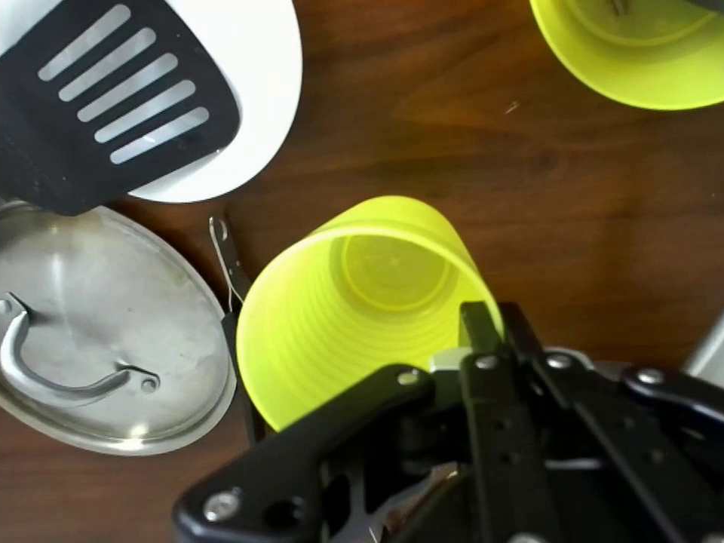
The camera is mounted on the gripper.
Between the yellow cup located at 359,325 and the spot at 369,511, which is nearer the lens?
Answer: the spot at 369,511
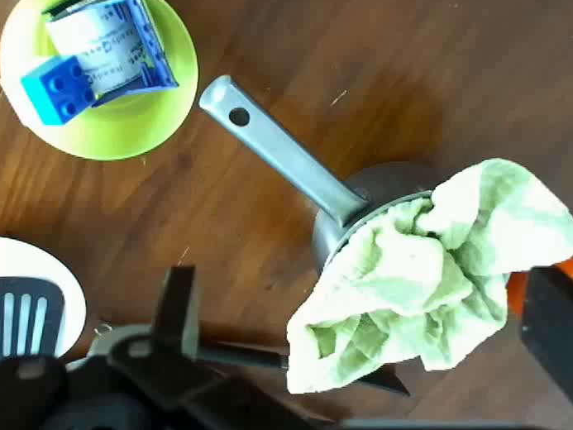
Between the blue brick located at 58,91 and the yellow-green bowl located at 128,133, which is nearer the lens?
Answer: the blue brick
